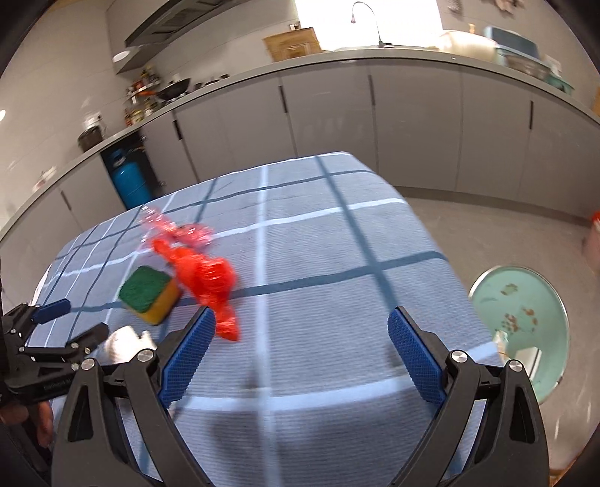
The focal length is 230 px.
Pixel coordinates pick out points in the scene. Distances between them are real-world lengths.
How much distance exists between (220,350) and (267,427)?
7.6 centimetres

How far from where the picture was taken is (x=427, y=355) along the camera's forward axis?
6.9 cm

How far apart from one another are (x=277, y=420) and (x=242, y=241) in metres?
0.200

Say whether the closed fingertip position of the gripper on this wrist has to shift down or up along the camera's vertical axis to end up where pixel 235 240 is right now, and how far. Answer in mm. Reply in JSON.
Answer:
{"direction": "up", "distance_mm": 44}

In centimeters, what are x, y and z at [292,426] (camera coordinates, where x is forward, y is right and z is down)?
(11.1, -0.5, 11.1)

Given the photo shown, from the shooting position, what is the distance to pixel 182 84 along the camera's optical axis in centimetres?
130.0

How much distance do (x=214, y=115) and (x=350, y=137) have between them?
80.1 cm

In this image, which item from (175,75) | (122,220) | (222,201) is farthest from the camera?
(175,75)

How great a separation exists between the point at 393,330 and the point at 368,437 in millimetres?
71

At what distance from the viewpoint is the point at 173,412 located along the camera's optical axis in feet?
0.397

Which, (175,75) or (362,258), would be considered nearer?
(362,258)

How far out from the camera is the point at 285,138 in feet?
3.730

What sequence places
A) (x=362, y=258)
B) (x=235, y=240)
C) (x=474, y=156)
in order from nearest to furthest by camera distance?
(x=362, y=258) < (x=235, y=240) < (x=474, y=156)

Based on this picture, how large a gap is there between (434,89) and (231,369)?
1141mm

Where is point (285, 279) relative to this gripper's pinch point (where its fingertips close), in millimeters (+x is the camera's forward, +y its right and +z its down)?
(84, -15, -6)

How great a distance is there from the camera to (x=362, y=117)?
36.60 inches

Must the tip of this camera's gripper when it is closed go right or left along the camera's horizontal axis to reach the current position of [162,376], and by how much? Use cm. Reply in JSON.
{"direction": "left", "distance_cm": 4.7}

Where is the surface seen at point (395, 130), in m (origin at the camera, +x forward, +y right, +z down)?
(0.914, 0.438, -0.539)

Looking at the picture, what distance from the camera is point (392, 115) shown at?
86.7 centimetres

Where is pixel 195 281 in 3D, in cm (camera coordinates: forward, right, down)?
(17.5, -8.6, 2.8)

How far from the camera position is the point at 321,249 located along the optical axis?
233 millimetres

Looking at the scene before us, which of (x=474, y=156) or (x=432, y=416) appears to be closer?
(x=432, y=416)

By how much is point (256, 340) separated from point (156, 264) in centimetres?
19.6

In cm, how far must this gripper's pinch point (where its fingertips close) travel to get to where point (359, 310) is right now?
6.3

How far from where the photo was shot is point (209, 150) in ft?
4.377

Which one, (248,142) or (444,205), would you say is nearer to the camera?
(444,205)

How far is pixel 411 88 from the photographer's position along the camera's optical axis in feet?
2.442
